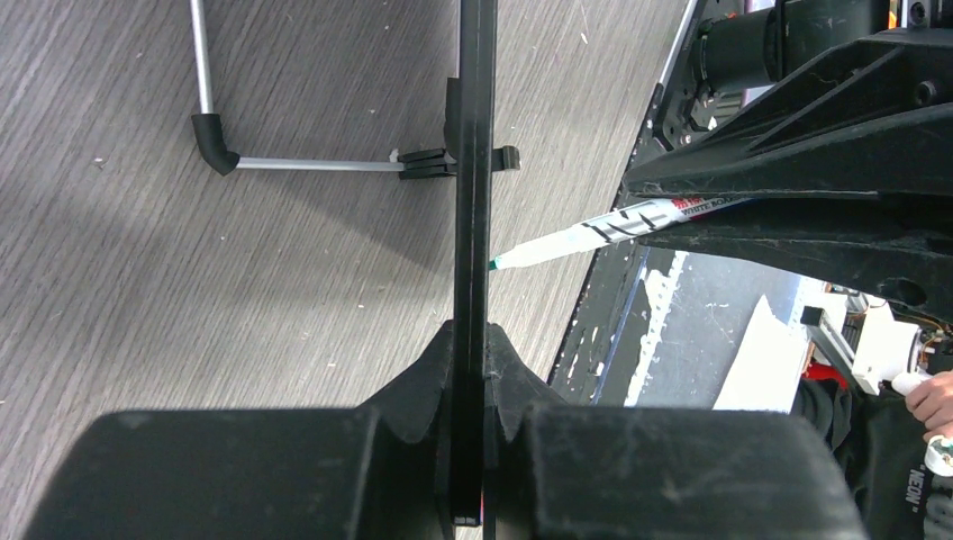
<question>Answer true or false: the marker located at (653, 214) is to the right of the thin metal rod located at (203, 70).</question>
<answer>True</answer>
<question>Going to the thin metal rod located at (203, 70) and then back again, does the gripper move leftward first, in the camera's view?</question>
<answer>Yes</answer>
